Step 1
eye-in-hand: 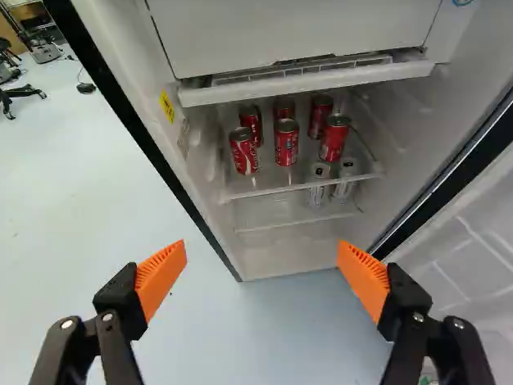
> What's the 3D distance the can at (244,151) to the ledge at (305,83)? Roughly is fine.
I get 21 cm.
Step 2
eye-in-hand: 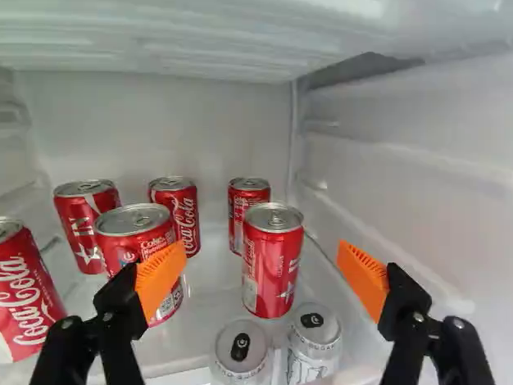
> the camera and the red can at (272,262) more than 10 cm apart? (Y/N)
Y
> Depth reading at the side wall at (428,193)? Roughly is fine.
Close to 14 cm.
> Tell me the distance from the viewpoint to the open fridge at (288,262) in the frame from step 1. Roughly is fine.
It's about 71 cm away.
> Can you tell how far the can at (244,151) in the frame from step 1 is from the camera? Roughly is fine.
Around 44 cm.
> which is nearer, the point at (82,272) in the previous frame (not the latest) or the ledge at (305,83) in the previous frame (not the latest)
I'd say the ledge at (305,83) in the previous frame (not the latest).
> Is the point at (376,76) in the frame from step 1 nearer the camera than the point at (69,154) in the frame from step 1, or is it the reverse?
Pretty sure it's the point at (376,76) in the frame from step 1.
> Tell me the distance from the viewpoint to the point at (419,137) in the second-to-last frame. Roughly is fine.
Approximately 34 cm.
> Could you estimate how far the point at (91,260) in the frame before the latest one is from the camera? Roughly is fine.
That's 82 cm.
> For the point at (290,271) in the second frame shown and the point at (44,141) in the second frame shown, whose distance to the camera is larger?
The point at (44,141) in the second frame shown is further.
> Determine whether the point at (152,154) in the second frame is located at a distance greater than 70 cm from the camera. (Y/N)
N
